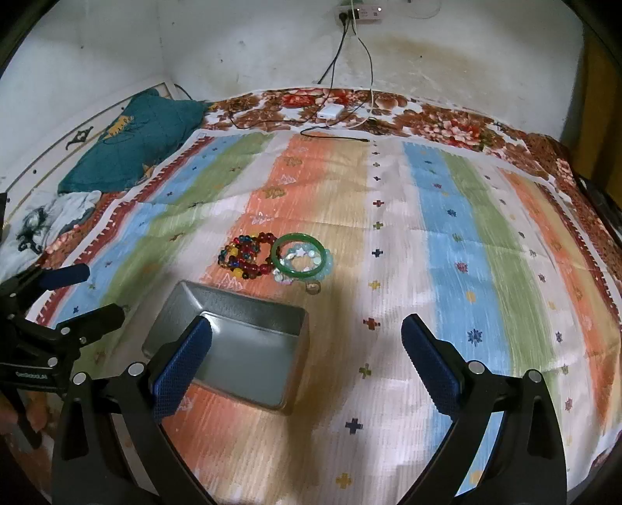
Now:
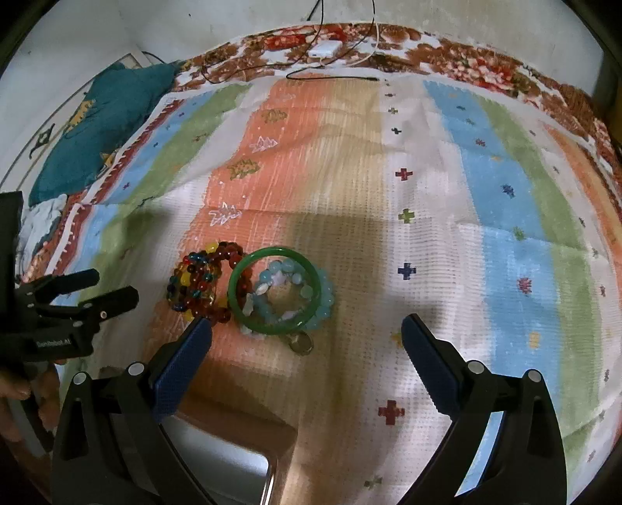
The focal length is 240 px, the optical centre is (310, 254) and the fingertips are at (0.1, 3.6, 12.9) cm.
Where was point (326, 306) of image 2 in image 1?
[328, 268]
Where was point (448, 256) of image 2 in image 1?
[402, 245]
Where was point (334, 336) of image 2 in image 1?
[333, 285]
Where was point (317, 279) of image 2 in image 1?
[324, 253]
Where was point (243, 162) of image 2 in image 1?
[274, 189]
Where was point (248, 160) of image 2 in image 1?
[277, 188]
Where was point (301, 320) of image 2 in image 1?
[313, 274]
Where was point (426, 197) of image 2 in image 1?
[391, 215]
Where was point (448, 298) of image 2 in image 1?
[402, 266]
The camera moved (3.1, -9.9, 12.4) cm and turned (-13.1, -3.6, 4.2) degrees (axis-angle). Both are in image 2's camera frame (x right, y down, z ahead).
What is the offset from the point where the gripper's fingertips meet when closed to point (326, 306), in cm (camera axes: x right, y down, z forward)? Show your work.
In image 1: (328, 268)
Lens distortion: small
Without the rotation = (328, 268) rotated by (13.1, 3.6, -4.2) degrees = (343, 211)
Shift in y = 211 - 306 = -95 px
Pixels from centre = 211 - 254 = -43 px
Depth = (focal length * move down - pixels from centre * move ahead) / shift = (240 * (-9.9) - (-43) * 12.4) / (-95) = (-2376 - (-533.2)) / (-95) = -1842.8 / (-95) = 19.4 cm
Right of the camera = (x - centre x) * depth / focal length = (326 - 310) * 19.4 / 240 = 1.3 cm
Down from the camera = (y - centre y) * depth / focal length = (306 - 254) * 19.4 / 240 = 4.2 cm
From the fingertips = (right, down, depth) - fingertips = (1.3, 4.2, 19.4) - (0.1, 3.6, 12.9) = (1.2, 0.6, 6.5) cm
Between the fingers? no
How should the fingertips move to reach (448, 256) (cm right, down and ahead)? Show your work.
In image 1: (402, 245)
Lens distortion: noticeable, but triangulation still works here
Without the rotation = (402, 245) rotated by (13.1, 3.6, -4.2) degrees = (421, 180)
Shift in y = 180 - 256 = -76 px
Pixels from centre = 180 - 254 = -74 px
Depth = (focal length * move down - pixels from centre * move ahead) / shift = (240 * (-9.9) - (-74) * 12.4) / (-76) = (-2376 - (-917.6)) / (-76) = -1458.4 / (-76) = 19.2 cm
Right of the camera: about 12.5 cm
Down from the camera: about 0.2 cm
From the fingertips = (right, down, depth) - fingertips = (12.5, 0.2, 19.2) - (0.1, 3.6, 12.9) = (12.4, -3.4, 6.3) cm
Between the fingers? no
